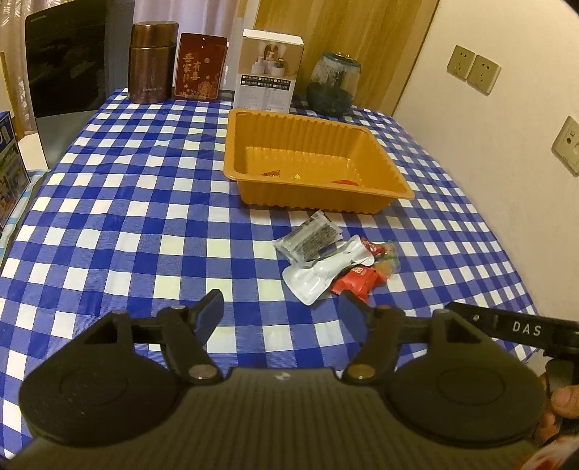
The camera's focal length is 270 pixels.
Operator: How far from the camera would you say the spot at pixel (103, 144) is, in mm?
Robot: 389mm
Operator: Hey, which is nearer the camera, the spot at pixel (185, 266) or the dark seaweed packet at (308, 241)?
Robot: The spot at pixel (185, 266)
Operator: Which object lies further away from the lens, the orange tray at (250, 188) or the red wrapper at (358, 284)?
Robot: The orange tray
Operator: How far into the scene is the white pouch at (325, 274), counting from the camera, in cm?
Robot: 29.4cm
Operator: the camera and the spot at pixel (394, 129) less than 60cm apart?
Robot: No
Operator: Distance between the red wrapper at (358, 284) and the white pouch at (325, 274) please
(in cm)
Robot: 3.9cm
